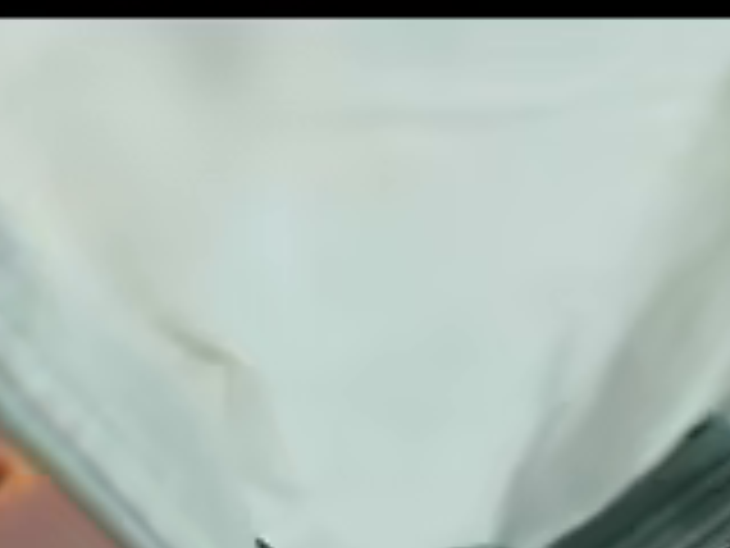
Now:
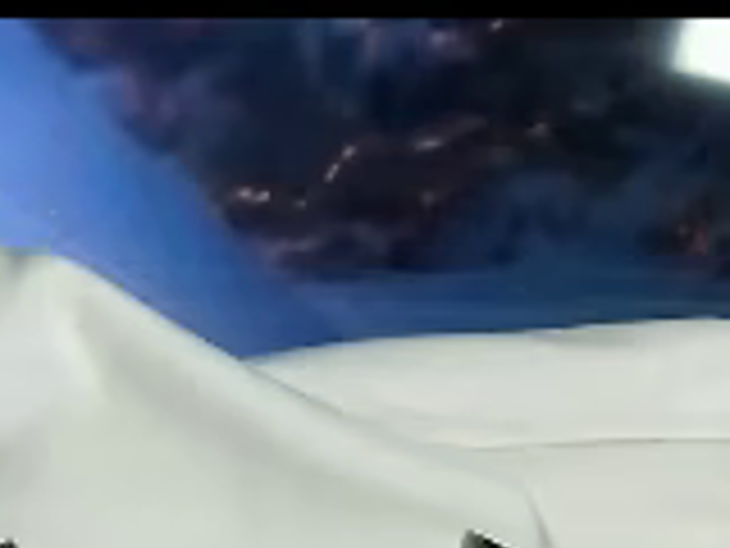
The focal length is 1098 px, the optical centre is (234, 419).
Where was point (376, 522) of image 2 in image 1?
out of view
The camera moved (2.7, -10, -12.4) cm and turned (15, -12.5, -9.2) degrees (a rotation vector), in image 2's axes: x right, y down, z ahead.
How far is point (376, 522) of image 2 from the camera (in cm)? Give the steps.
Same point in image 1: out of view, so can't triangulate
Depth by eye ≈ 34.2 cm
